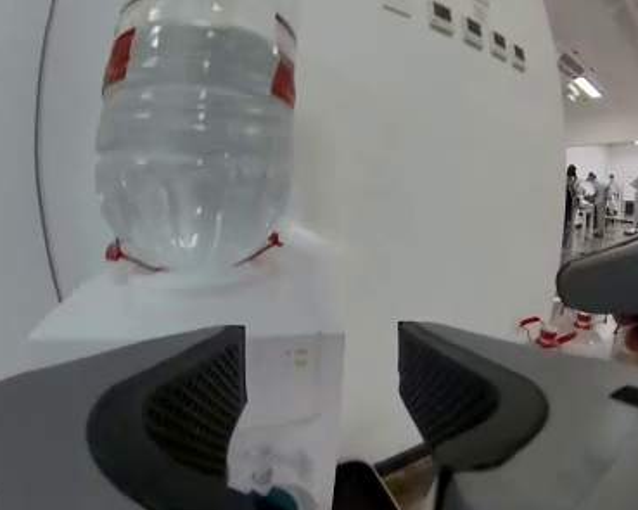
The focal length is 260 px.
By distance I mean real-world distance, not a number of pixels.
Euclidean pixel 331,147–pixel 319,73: 161 mm
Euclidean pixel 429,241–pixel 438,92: 391 mm
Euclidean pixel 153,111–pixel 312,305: 248 mm
